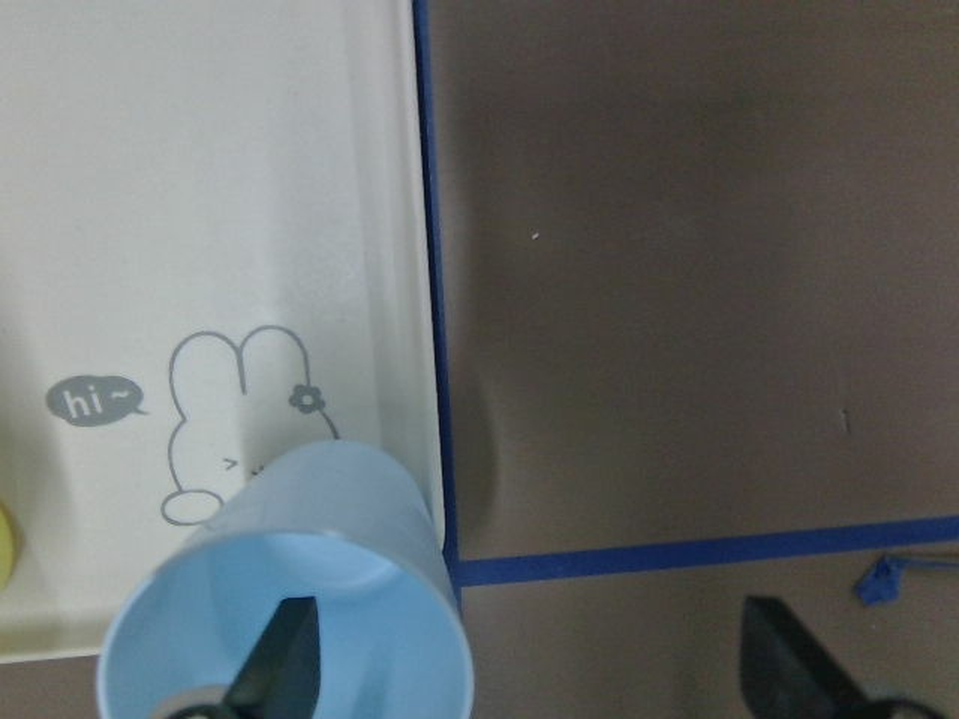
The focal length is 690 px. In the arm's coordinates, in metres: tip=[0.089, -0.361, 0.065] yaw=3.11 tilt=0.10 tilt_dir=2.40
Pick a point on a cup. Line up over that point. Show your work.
Cup: at (331, 525)
Going straight down, the gripper lands at: (505, 495)
Offset right in the image ~ -0.046 m
Offset up in the image ~ 0.023 m (as if seen from straight overhead; perspective puts the point's pixel below the landing spot)
Image right, in the arm's axes = (cos(yaw), sin(yaw)) = (cos(3.11), sin(3.11)) = (-1.000, 0.032)
Image up, in the arm's axes = (-sin(yaw), cos(yaw)) = (-0.032, -1.000)
Move = offset right * image right + offset up * image up = -0.046 * (-1.000, 0.032) + 0.023 * (-0.032, -1.000) = (0.045, -0.024) m
Goal = tip + move = (0.089, -0.361) + (0.045, -0.024) = (0.134, -0.385) m
Distance to move = sqrt(0.045**2 + (-0.024)**2) = 0.051 m
Lined up before moving (within 0.02 m)? 0.051 >= 0.02, so no
